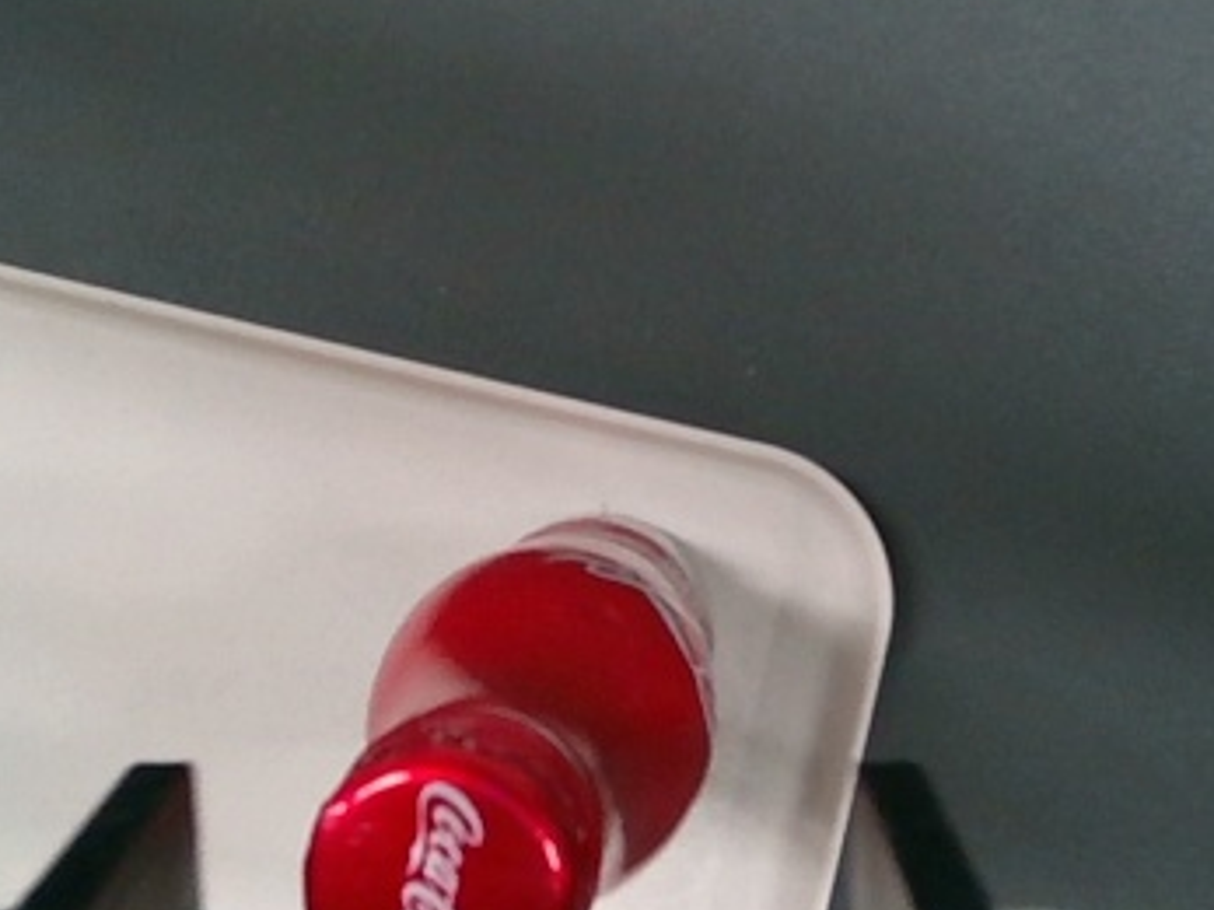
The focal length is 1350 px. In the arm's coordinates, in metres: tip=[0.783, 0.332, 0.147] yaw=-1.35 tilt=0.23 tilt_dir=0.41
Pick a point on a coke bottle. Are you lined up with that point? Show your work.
Coke bottle: at (526, 764)
Where the gripper would land: (509, 807)
Error right in the image ≈ 0.005 m
Error up in the image ≈ 0.009 m
Image right, in the arm's axes = (cos(yaw), sin(yaw)) = (cos(-1.35), sin(-1.35)) = (0.219, -0.976)
Image up, in the arm's axes = (-sin(yaw), cos(yaw)) = (0.976, 0.219)
Move = error right * image right + error up * image up = 0.005 * (0.219, -0.976) + 0.009 * (0.976, 0.219) = (0.010, -0.003) m
New position = tip + move = (0.783, 0.332) + (0.010, -0.003) = (0.793, 0.329) m
Length of the move = sqrt(0.010^2 + (-0.003)^2) = 0.010 m
Lined up (within 0.02 m)? 0.010 < 0.02, so yes
